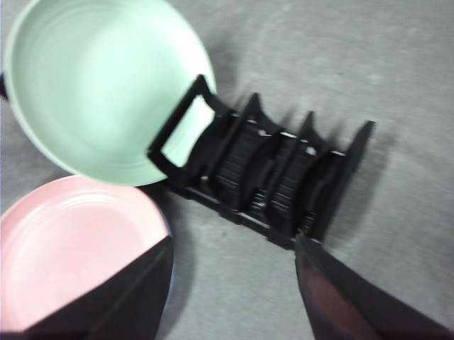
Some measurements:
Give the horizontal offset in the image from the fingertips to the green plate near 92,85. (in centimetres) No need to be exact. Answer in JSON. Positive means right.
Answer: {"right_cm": -14}
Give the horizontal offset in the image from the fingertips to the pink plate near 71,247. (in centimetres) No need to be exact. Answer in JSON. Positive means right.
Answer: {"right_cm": -18}
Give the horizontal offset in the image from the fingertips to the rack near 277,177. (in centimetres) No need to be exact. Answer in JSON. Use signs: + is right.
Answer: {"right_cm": 4}
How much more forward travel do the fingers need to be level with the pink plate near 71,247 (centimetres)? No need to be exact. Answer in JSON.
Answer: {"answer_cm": 19}
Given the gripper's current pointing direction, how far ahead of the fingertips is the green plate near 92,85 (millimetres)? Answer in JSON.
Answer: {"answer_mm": 222}
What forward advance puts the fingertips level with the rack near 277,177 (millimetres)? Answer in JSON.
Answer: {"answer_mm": 139}
